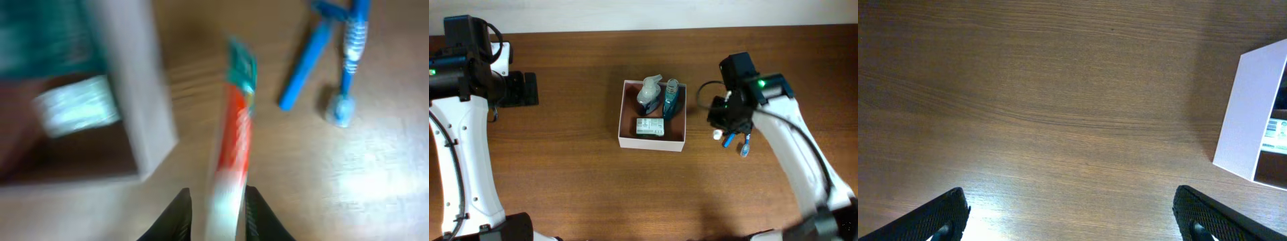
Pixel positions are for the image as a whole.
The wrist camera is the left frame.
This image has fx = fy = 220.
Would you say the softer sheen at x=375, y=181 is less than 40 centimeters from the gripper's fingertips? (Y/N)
Y
